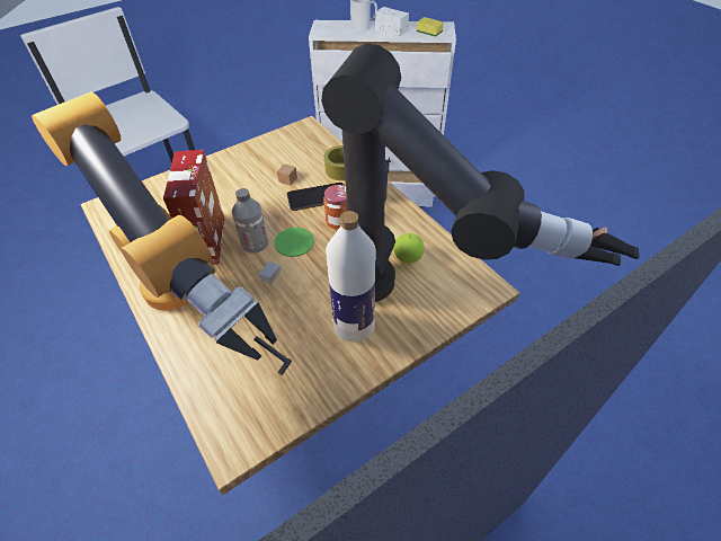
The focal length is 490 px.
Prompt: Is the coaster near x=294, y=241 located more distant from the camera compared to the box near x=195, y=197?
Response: Yes.

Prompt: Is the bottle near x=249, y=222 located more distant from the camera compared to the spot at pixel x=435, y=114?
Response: No.

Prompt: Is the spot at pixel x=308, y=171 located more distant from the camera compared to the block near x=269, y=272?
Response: Yes.

